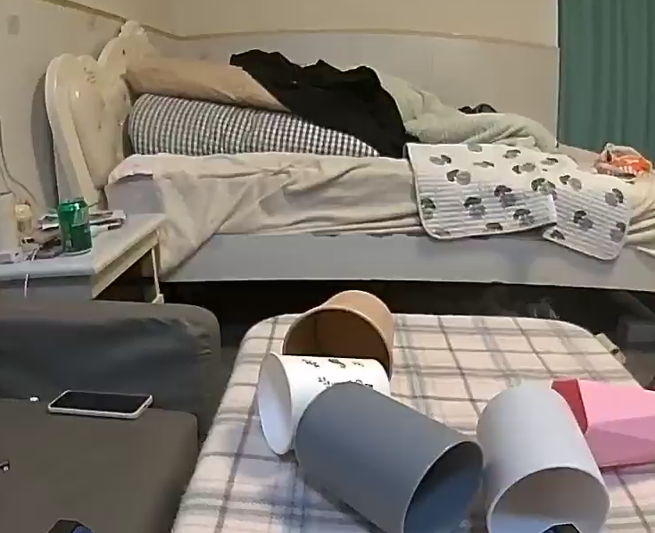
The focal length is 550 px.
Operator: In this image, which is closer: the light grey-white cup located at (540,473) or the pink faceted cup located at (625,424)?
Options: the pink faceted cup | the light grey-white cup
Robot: the light grey-white cup
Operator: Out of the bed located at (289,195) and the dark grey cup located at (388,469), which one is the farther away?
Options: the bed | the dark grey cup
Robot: the bed
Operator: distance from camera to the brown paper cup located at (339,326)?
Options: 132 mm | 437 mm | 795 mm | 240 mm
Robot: 437 mm
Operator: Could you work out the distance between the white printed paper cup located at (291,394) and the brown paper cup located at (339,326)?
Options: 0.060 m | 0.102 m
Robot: 0.102 m
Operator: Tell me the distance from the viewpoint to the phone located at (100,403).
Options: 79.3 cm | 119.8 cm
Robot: 79.3 cm
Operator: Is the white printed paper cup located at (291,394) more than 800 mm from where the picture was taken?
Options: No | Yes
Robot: No
